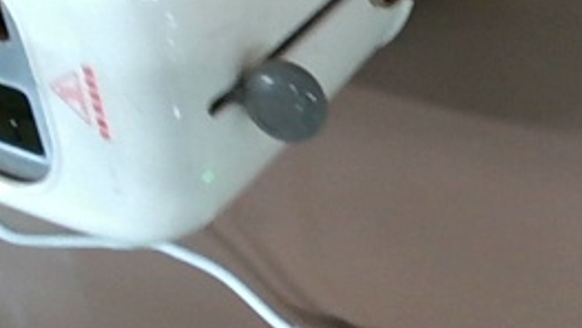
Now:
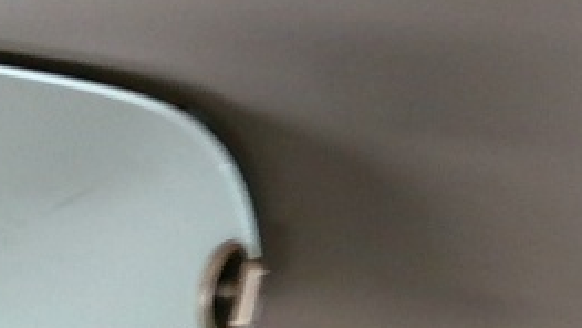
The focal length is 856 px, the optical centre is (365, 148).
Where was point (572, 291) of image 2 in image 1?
out of view
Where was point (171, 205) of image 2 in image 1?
out of view
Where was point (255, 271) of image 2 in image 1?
out of view
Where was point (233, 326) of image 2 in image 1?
out of view
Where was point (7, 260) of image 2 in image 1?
out of view
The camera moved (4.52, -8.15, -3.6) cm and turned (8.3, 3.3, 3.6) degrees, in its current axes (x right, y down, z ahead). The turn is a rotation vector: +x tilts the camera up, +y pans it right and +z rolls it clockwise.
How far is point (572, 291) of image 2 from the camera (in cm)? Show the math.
Match in image 1: out of view, so can't triangulate
Depth by eye: about 33.3 cm
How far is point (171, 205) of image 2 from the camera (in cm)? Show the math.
Match in image 1: out of view, so can't triangulate
Depth by eye: about 31.6 cm
